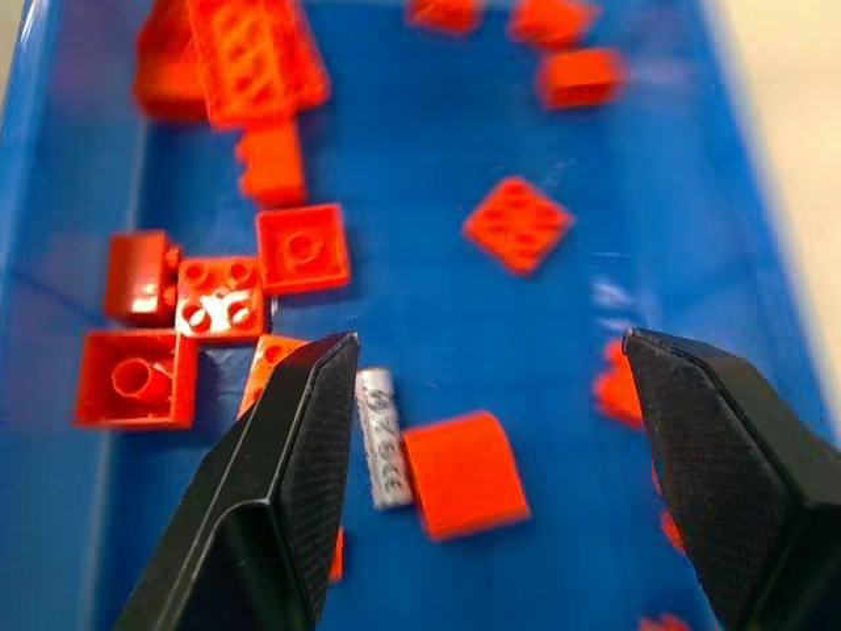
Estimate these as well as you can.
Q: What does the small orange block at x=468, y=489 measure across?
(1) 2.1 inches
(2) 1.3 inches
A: 2
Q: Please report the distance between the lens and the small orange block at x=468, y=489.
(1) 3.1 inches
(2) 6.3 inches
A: 2
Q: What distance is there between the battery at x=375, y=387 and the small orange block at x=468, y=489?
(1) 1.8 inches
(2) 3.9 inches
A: 1
